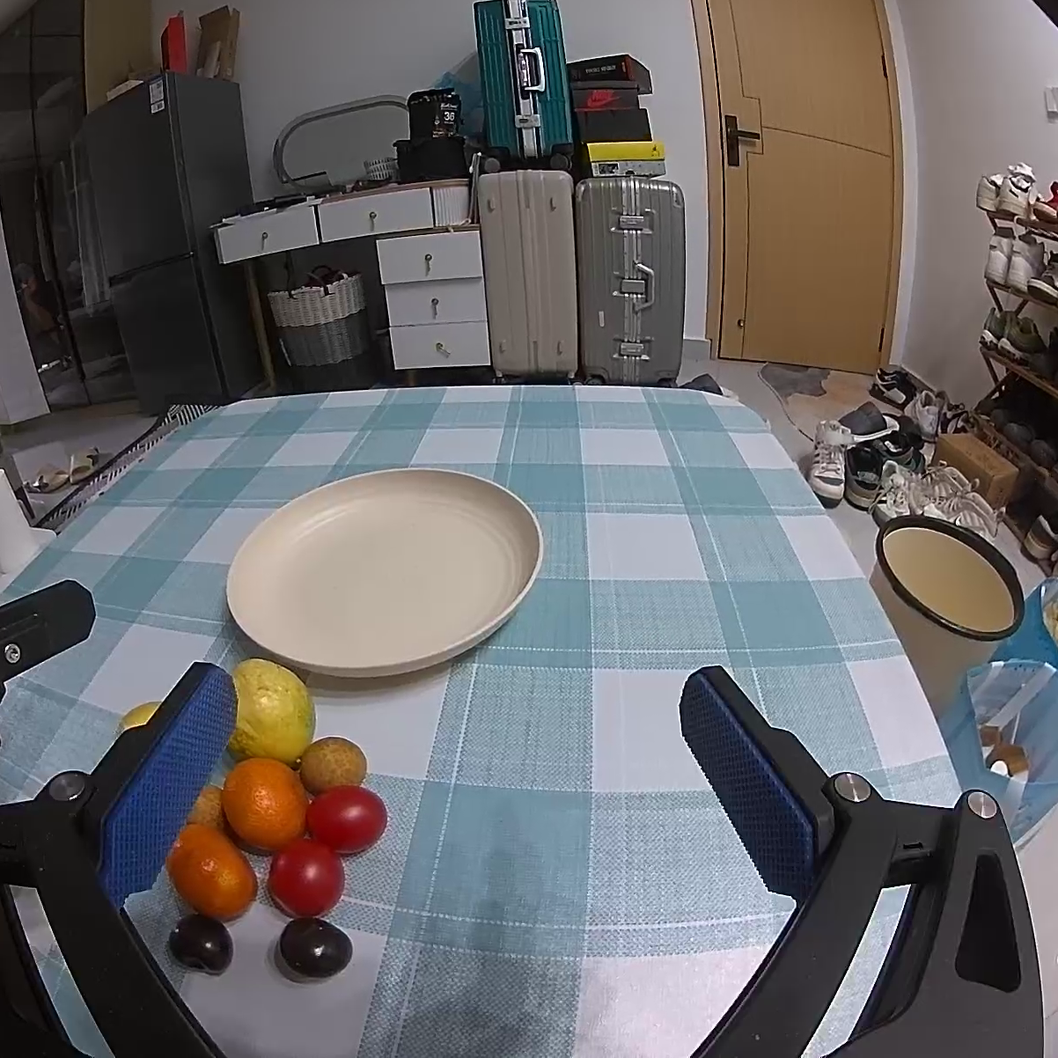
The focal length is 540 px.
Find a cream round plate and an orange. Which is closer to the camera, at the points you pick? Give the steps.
Cream round plate: pixel (386, 571), depth ≈ 34.4 cm
Orange: pixel (264, 797), depth ≈ 18.2 cm
Compare the depths: 18.2 < 34.4
Answer: orange
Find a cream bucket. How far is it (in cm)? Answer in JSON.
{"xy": [919, 559], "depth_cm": 54.3}
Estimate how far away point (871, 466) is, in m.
1.078
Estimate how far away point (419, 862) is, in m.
0.188
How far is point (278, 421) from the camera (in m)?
0.603
